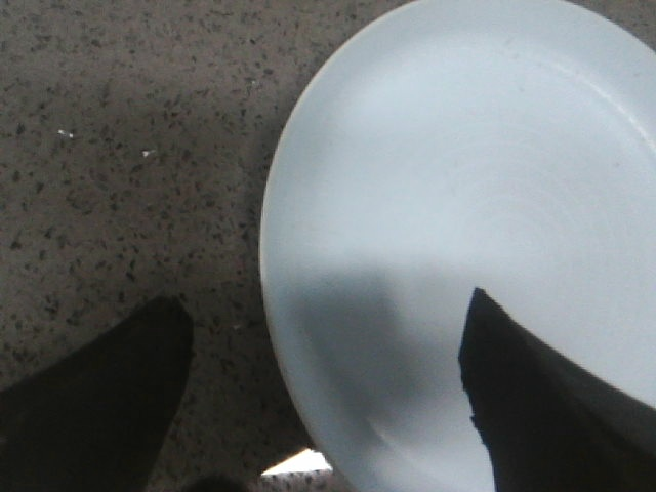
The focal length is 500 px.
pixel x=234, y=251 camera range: 0.164 m
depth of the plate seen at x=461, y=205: 0.185 m
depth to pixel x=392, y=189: 0.179 m
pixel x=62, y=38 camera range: 0.166 m
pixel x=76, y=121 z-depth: 0.162 m
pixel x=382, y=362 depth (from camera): 0.167 m
